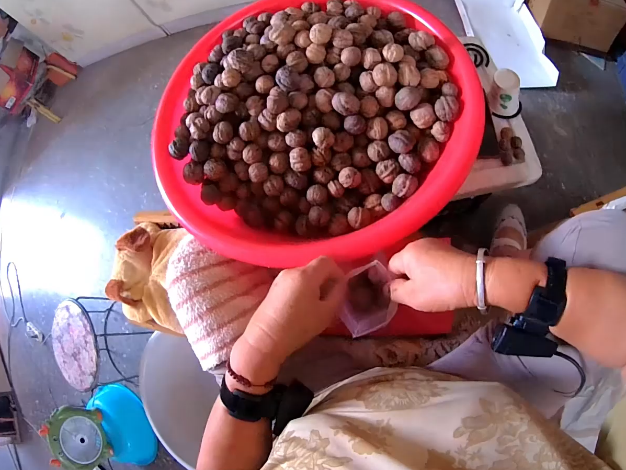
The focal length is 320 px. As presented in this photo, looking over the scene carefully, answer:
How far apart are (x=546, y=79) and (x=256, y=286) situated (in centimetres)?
106.6

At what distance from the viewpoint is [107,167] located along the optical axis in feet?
3.824

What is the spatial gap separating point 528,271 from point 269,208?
37.4 cm

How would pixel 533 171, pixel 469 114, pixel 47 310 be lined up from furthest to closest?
pixel 47 310 → pixel 533 171 → pixel 469 114

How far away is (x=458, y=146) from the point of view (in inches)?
15.37

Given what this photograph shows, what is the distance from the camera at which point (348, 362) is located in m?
0.482

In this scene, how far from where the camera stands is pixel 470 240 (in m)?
0.698

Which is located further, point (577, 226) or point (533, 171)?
point (533, 171)

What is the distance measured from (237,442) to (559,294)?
0.357 metres

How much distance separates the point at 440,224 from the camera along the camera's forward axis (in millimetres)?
764

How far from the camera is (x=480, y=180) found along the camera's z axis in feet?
1.698

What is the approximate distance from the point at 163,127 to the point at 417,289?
1.558 ft

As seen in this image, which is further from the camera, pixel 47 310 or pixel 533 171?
pixel 47 310

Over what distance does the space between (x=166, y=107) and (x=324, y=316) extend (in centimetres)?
44.6

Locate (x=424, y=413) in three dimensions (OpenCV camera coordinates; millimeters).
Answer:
(101, 166, 253)

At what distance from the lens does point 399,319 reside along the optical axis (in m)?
0.495

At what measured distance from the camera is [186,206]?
45.6cm

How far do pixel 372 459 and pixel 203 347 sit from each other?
0.946 ft

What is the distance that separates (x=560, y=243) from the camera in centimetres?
32.4

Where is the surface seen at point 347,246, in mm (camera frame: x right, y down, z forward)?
(40, 14, 375)

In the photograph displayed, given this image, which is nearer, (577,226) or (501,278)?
(501,278)

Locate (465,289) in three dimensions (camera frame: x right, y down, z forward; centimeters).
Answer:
(13.8, 4.9, 26.5)

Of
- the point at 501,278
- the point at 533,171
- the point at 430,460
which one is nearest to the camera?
the point at 430,460
